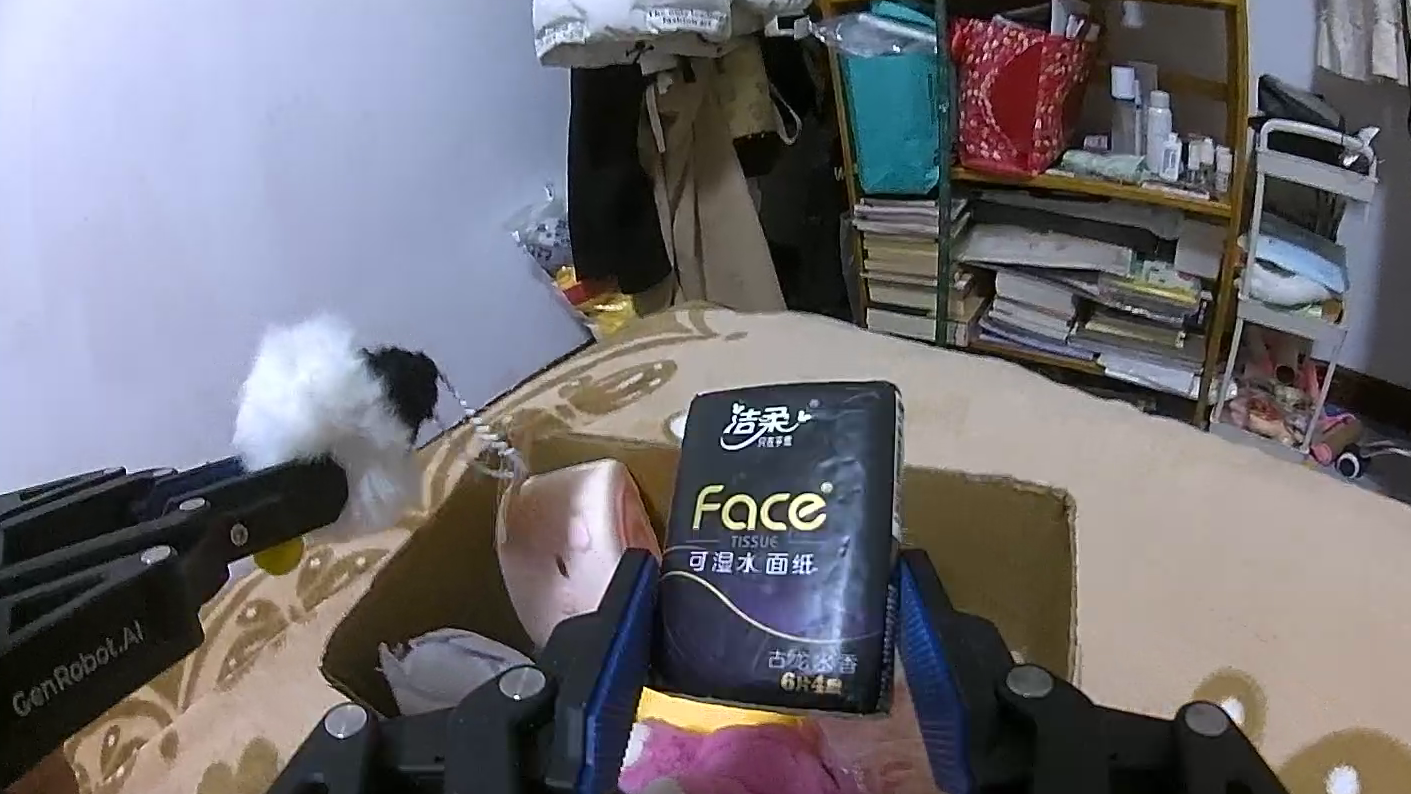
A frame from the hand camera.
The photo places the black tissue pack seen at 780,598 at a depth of 4.1 in.
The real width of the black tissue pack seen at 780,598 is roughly 1.7 in.
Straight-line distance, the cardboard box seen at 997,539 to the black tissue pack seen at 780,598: 5.2 in.
